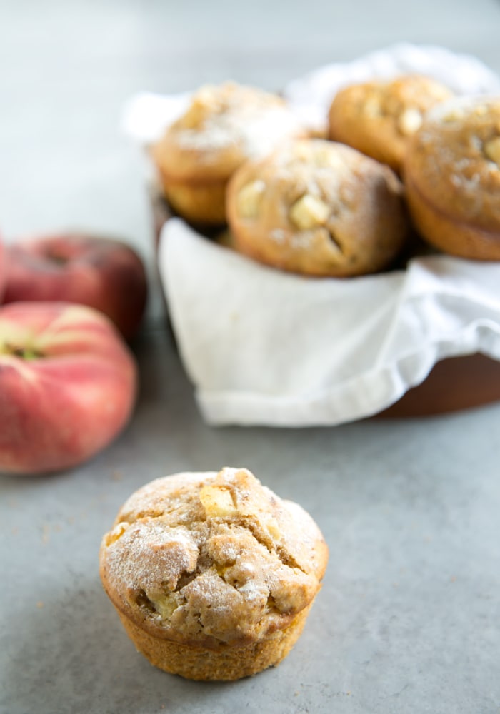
depth from camera for the muffin @ (x=211, y=572)
(in mm) Just the number.

364

What's the camera depth reading for the muffin base @ (x=217, y=658)? (in mm) Just the number.

374

the depth at the spot at pixel (x=71, y=371)? (in mm) Just the number.

466

the depth at the peach @ (x=80, y=275)? (in mm) Just the number.

533

how far the muffin @ (x=211, y=572) from the spot at pixel (x=293, y=390)
(in mm) Just the number.

130

From the peach @ (x=80, y=275), how far is the muffin base @ (x=217, y=658)? (in mm) Just the number.

219

How far is it from the spot at pixel (x=345, y=131) over to the spot at pixel (x=71, y=371)? (in mm) Just the number.

154

